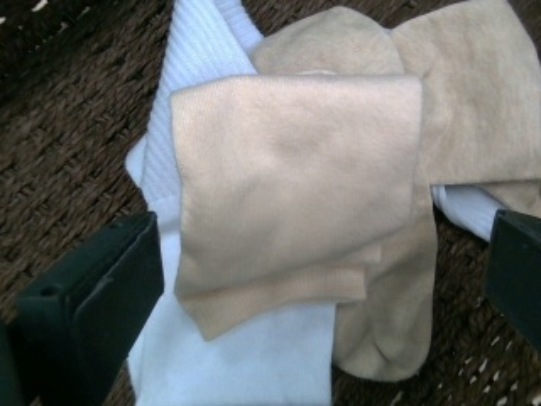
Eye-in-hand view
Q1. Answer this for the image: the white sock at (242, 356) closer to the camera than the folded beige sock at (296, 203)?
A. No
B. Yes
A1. A

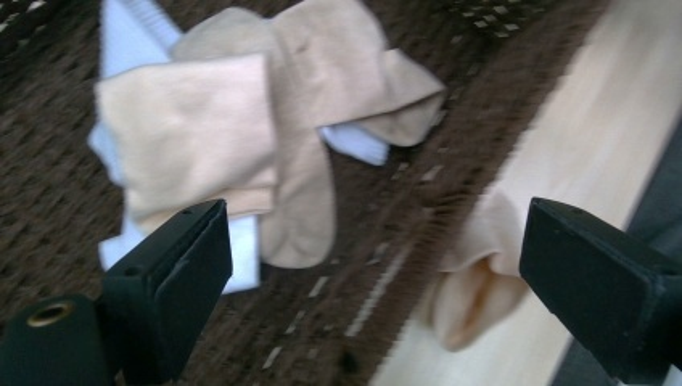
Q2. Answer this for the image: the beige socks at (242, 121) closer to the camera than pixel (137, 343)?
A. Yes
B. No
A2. B

